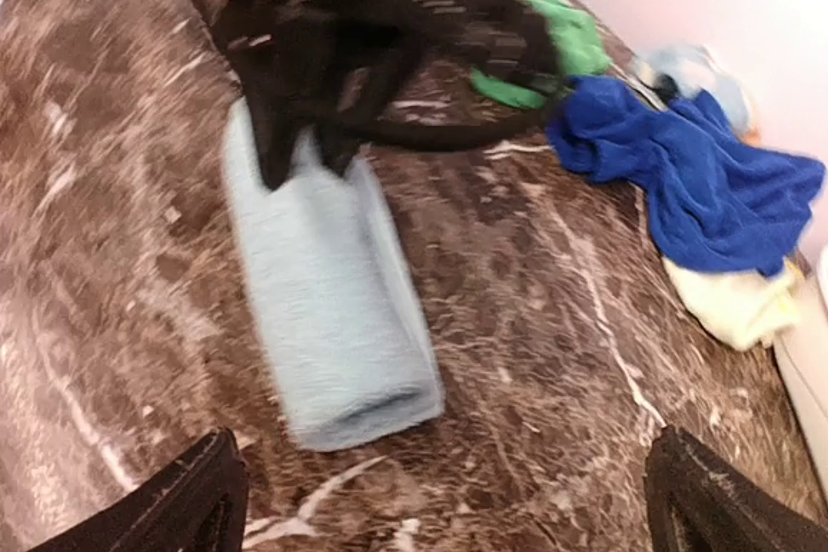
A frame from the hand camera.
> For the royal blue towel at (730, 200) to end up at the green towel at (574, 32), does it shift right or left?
left
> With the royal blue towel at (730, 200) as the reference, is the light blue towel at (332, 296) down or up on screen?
down
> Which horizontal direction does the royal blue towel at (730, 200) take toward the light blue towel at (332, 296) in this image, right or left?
left
